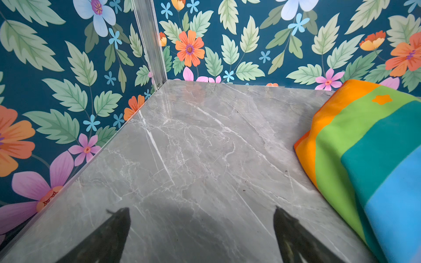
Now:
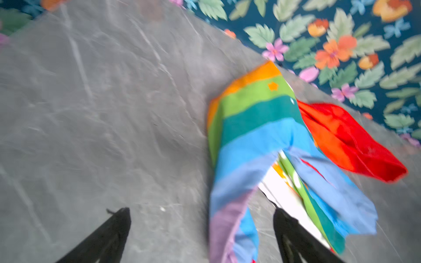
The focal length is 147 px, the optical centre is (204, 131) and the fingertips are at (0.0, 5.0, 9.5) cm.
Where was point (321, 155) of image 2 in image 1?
out of view
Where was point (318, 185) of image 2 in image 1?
out of view
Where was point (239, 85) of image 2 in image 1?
[330, 114]
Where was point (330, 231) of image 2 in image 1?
out of view
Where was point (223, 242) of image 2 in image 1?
out of view
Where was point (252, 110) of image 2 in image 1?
[377, 132]
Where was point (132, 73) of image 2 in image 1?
[201, 143]
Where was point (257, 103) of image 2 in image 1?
[376, 123]
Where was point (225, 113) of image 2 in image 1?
[337, 148]
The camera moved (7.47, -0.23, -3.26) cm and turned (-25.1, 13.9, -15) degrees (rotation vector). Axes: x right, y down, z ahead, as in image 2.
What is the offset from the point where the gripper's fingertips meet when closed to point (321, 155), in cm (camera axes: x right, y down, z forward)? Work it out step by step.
Same point in image 1: out of view, so can't triangulate
Depth ≈ 25.6 cm
Right of the camera ≈ 20.3 cm
Down from the camera ≈ 3.8 cm
Offset = (right, down, depth) - fingertips = (20.3, 3.8, 25.6) - (0.0, 5.0, 9.5) = (20.3, -1.2, 16.1) cm
Is that point where the fingertips would close? no
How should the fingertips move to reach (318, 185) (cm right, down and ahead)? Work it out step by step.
Same point in image 1: out of view, so can't triangulate
Depth ≈ 22.8 cm
Right of the camera ≈ 17.6 cm
Down from the camera ≈ 7.8 cm
Offset = (right, down, depth) - fingertips = (17.6, 7.8, 22.8) - (0.0, 5.0, 9.5) = (17.6, 2.8, 13.3) cm
Is that point where the fingertips would close? no
